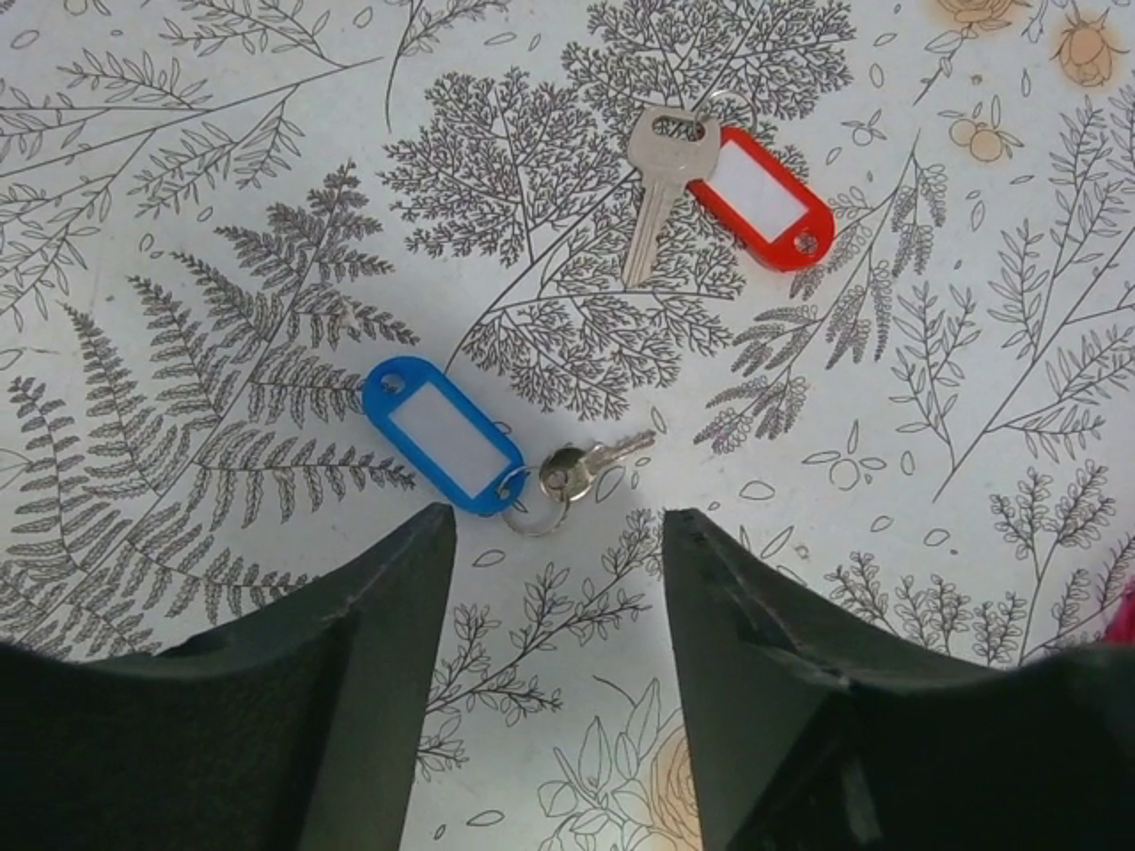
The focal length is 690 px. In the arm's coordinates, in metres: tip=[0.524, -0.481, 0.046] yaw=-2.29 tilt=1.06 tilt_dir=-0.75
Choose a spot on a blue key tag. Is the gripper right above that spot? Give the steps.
Blue key tag: pixel (412, 403)
Going straight down, the gripper lands at: (549, 527)
Offset right in the picture ≈ -0.035 m
Offset up in the picture ≈ 0.031 m
Picture right, in the arm's axes = (cos(yaw), sin(yaw)) = (cos(-2.29), sin(-2.29)) = (-0.659, -0.752)
Picture up, in the arm's axes = (-sin(yaw), cos(yaw)) = (0.752, -0.659)
Move = offset right × picture right + offset up × picture up = -0.035 × (-0.659, -0.752) + 0.031 × (0.752, -0.659) = (0.046, 0.006) m
Goal = tip + move = (0.524, -0.481) + (0.046, 0.006) = (0.570, -0.475) m
Distance to move = √(0.046² + 0.006²) = 0.046 m
Lined up (within 0.02 m)? 0.046 ≥ 0.02, so no
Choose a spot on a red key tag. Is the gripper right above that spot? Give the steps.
Red key tag: pixel (758, 199)
Going straight down, the gripper lands at: (549, 527)
Offset right in the picture ≈ 0.055 m
Offset up in the picture ≈ 0.088 m
Picture right, in the arm's axes = (cos(yaw), sin(yaw)) = (cos(-2.29), sin(-2.29)) = (-0.659, -0.752)
Picture up, in the arm's axes = (-sin(yaw), cos(yaw)) = (0.752, -0.659)
Move = offset right × picture right + offset up × picture up = 0.055 × (-0.659, -0.752) + 0.088 × (0.752, -0.659) = (0.030, -0.099) m
Goal = tip + move = (0.524, -0.481) + (0.030, -0.099) = (0.554, -0.580) m
Distance to move = √(0.030² + (-0.099)²) = 0.103 m
Lined up (within 0.02 m)? 0.103 ≥ 0.02, so no
